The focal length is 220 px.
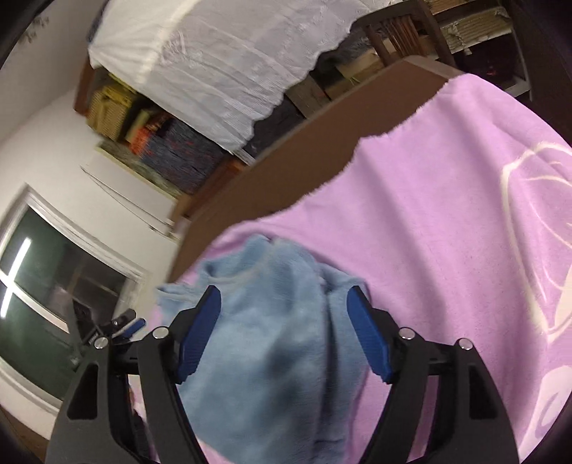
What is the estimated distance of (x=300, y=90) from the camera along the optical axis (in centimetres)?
89.6

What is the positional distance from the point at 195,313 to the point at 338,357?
0.11 m

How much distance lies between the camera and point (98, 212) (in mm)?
1050

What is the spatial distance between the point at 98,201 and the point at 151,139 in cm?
55.9

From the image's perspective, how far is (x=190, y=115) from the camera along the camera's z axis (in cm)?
90.0

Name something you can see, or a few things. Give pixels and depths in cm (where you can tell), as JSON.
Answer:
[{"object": "dark window", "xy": [43, 292]}, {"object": "blanket", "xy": [446, 232], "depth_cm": 13.5}, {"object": "wooden chair", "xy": [400, 29]}]

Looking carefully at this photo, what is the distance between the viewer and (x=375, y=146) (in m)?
0.23

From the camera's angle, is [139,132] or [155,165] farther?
[155,165]

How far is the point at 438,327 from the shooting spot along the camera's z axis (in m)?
0.11

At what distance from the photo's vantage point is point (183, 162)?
4.392ft

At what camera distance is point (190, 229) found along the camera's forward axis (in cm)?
74.9

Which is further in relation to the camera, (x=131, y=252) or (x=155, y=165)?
(x=155, y=165)

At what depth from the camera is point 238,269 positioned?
28.1 cm

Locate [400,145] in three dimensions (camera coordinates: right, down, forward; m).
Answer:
(0.133, -0.099, 0.209)

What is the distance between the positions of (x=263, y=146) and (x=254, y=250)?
1.04 metres

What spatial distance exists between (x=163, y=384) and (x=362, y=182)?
9.90 inches

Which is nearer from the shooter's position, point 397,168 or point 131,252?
point 397,168

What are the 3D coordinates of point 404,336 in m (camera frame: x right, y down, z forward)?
(0.048, 0.041, 0.070)
